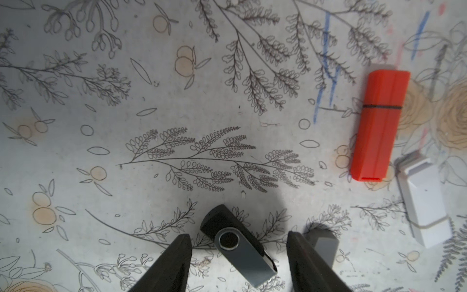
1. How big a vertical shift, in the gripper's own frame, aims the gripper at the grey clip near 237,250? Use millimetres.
down 3 millimetres
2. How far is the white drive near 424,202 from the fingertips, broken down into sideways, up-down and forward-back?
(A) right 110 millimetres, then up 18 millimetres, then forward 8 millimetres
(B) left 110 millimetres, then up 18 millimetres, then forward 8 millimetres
A
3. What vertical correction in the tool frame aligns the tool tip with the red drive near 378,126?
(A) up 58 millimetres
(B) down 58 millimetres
A
